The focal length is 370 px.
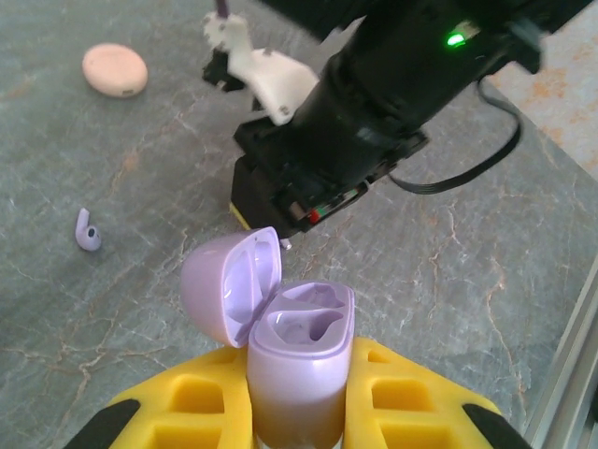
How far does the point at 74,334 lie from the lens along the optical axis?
21.5 centimetres

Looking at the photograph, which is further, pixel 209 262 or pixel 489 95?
pixel 489 95

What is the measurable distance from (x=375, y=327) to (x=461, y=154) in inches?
10.81

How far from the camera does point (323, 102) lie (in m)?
0.181

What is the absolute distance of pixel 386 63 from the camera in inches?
6.12

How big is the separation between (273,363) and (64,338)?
200mm

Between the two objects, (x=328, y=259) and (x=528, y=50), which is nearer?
(x=528, y=50)

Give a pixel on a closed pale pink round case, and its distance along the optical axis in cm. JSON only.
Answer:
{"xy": [115, 70], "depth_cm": 29.8}

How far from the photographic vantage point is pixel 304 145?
20.0 cm

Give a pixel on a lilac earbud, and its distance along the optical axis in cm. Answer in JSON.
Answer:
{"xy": [87, 233], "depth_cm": 23.9}

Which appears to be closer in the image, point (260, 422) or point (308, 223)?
point (260, 422)

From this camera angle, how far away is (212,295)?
0.225 ft

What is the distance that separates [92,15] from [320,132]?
30.0 cm

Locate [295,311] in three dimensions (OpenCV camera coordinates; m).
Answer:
(0.000, 0.019, 0.082)

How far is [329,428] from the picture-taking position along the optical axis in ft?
0.228

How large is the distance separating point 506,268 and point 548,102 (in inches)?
14.79

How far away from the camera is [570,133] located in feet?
1.933

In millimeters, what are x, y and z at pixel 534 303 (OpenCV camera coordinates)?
(243, 79, 369)

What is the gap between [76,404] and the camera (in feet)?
0.653

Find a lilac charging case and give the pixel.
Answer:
(301, 341)
